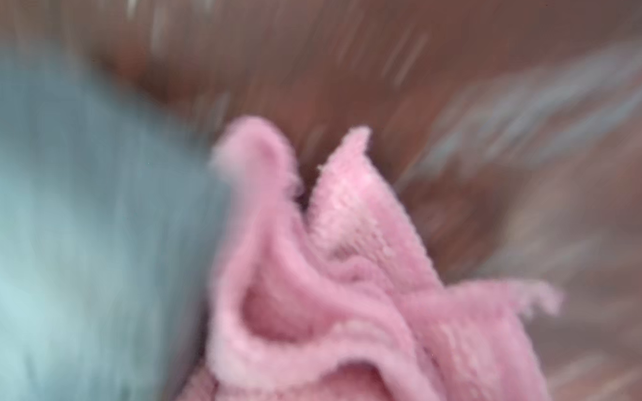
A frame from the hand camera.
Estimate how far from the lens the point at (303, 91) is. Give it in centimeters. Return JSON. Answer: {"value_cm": 6.9}
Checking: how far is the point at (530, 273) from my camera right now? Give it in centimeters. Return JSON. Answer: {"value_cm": 7.7}
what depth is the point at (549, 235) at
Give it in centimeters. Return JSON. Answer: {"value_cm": 7.2}
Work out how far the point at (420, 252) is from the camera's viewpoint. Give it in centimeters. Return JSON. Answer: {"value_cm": 7.0}
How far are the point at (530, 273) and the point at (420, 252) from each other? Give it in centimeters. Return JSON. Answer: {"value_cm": 2.5}
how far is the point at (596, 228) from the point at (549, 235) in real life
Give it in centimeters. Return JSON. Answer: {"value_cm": 0.7}
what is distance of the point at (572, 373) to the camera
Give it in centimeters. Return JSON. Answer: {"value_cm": 8.5}
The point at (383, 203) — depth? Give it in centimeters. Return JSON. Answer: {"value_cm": 6.9}
